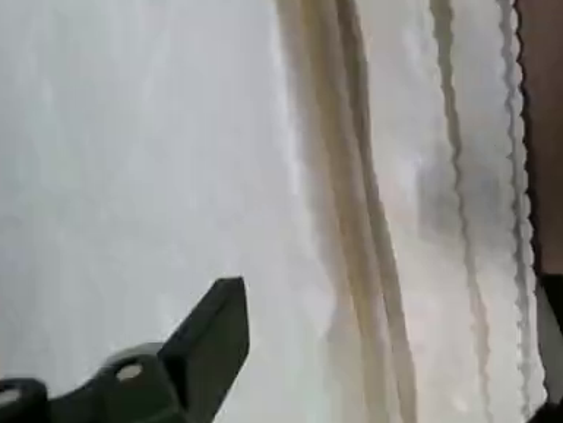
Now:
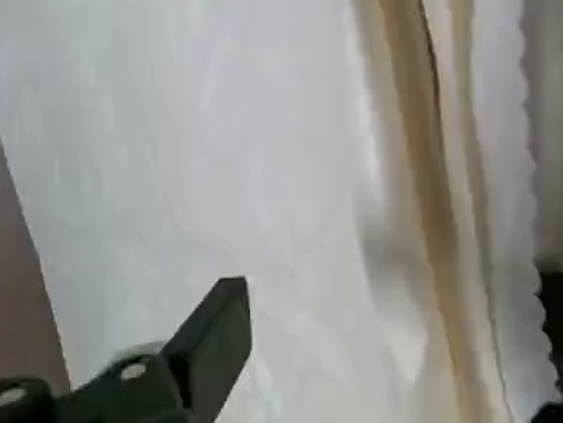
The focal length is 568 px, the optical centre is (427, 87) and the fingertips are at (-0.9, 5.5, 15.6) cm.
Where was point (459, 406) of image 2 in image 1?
[363, 360]
